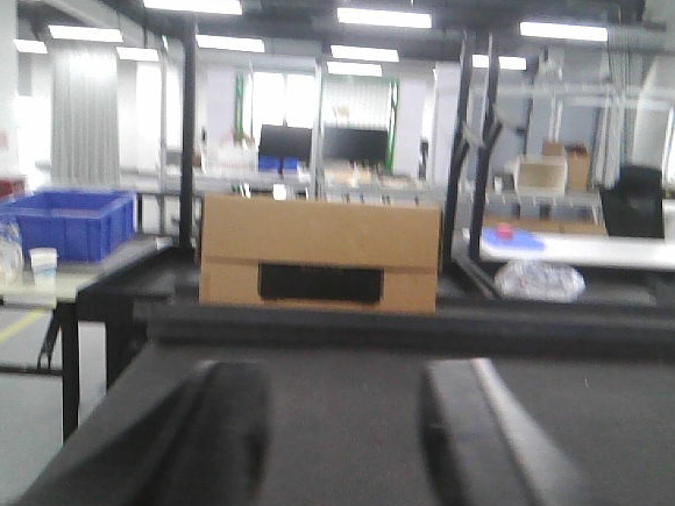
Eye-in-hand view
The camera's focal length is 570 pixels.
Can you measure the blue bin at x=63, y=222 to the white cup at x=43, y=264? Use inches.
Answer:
about 5.9 inches
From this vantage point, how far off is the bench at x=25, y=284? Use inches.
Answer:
about 60.0 inches
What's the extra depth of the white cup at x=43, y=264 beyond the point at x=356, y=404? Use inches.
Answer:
about 25.7 inches
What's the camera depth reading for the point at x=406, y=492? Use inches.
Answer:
about 27.6 inches
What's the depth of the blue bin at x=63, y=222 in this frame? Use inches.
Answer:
about 65.0 inches
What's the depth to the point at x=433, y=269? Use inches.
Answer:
about 43.9 inches
